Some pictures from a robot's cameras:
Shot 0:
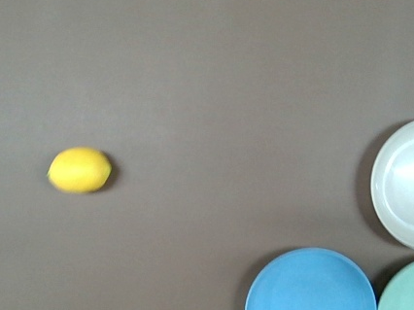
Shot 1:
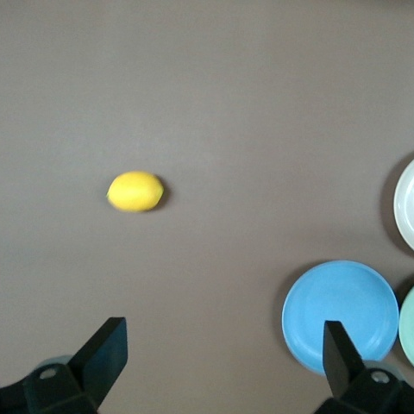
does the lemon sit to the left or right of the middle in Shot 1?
left
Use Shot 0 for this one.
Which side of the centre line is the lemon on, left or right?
left
